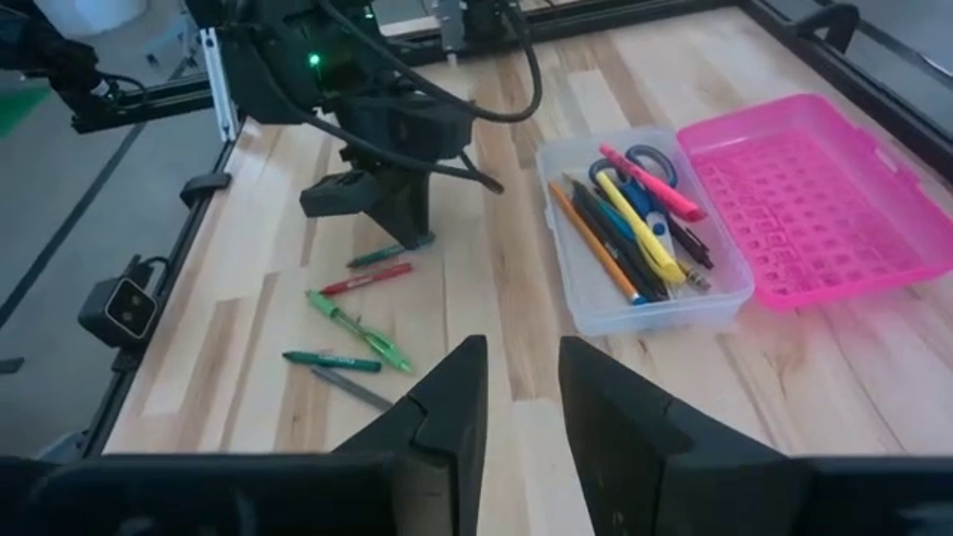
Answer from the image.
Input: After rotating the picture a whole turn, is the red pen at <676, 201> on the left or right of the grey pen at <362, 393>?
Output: Right
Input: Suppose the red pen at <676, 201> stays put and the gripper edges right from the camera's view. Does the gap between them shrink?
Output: Yes
